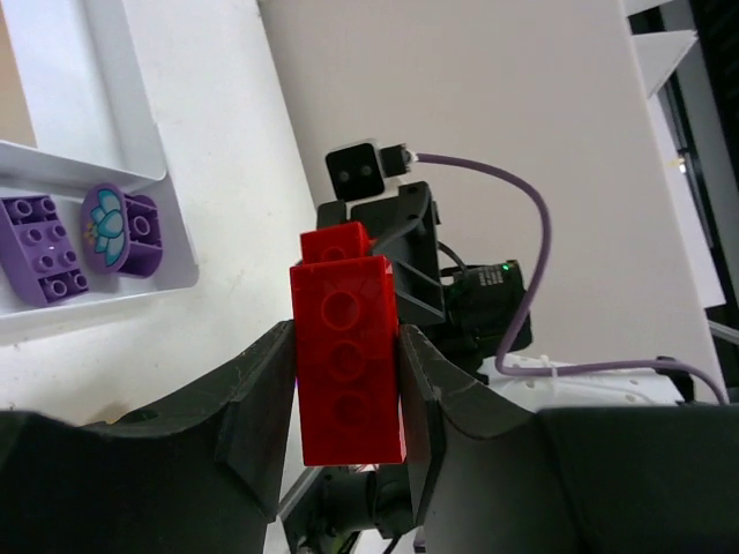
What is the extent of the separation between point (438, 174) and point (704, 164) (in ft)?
10.926

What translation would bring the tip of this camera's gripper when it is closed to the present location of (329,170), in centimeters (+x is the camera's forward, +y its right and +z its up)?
(19.9, -2.7, 10.4)

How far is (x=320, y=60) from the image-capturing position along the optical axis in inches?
30.91

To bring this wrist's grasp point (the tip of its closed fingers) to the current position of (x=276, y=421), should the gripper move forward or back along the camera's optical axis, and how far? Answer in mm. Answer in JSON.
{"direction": "back", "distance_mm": 42}

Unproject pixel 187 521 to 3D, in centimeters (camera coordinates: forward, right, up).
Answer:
(6.1, -2.5, -3.3)

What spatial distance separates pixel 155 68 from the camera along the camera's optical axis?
437 millimetres

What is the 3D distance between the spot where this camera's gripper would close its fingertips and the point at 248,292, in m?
0.371

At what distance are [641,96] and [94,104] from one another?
720 mm

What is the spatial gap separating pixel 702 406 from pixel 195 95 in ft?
1.812

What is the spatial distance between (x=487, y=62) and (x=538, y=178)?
0.664 feet

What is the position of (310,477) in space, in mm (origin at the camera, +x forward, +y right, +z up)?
(508, -70, -219)

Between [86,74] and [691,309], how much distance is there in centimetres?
81.5

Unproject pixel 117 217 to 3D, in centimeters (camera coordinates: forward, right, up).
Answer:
(29.3, -16.6, 4.3)

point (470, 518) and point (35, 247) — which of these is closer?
point (470, 518)

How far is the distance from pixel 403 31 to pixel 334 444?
30.35 inches

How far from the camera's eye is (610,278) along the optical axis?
71.0 cm

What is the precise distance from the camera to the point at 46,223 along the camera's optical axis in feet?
0.861

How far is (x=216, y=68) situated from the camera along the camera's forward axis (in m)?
0.556

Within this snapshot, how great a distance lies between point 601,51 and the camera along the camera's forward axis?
68.1 centimetres

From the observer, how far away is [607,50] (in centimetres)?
67.9

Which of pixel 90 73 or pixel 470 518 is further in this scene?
pixel 90 73

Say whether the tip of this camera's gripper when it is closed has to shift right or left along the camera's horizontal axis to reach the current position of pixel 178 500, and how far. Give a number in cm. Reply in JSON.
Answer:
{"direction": "left", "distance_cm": 1.9}

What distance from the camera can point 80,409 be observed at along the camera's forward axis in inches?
10.89

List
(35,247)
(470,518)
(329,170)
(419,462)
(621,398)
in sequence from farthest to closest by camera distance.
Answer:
1. (621,398)
2. (329,170)
3. (35,247)
4. (419,462)
5. (470,518)

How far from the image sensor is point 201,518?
6.5 centimetres

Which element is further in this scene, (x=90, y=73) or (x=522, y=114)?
(x=522, y=114)

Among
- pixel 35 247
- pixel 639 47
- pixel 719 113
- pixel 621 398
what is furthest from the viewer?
pixel 719 113
